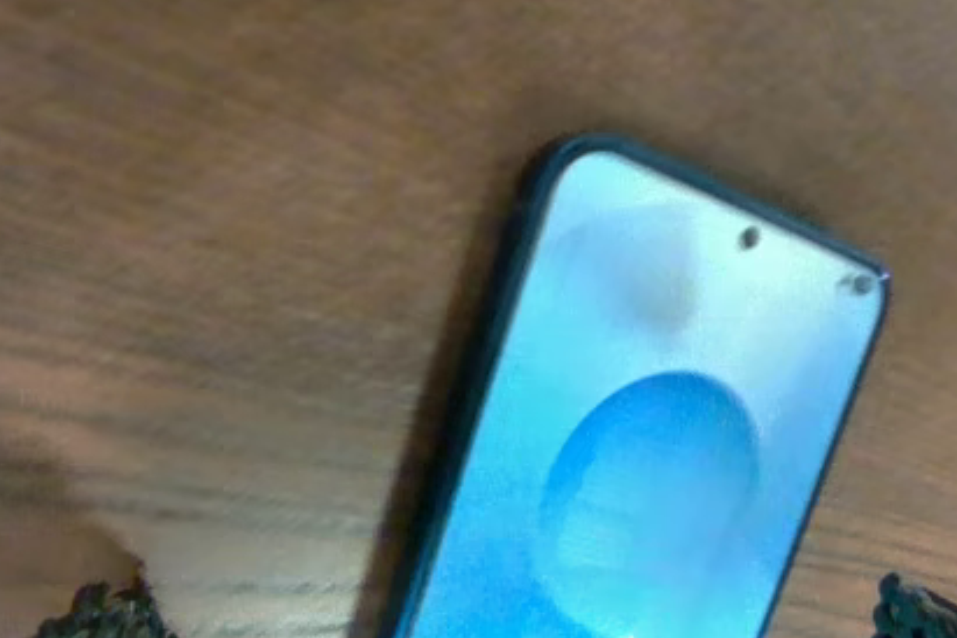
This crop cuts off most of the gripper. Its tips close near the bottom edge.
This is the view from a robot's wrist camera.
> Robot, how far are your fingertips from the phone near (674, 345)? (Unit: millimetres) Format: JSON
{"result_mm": 46}
